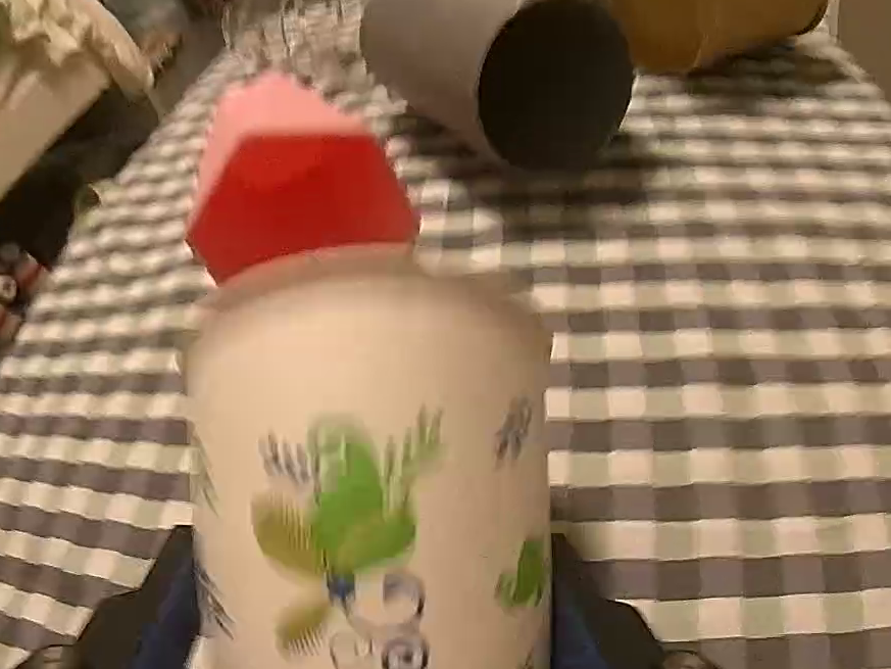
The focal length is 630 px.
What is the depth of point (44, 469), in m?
0.196
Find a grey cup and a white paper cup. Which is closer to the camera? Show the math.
Grey cup: at (514, 62), depth ~ 21.4 cm
White paper cup: at (367, 398), depth ~ 8.3 cm
Depths: 8.3 < 21.4
Answer: white paper cup
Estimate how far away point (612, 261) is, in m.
0.180
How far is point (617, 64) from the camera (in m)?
0.192
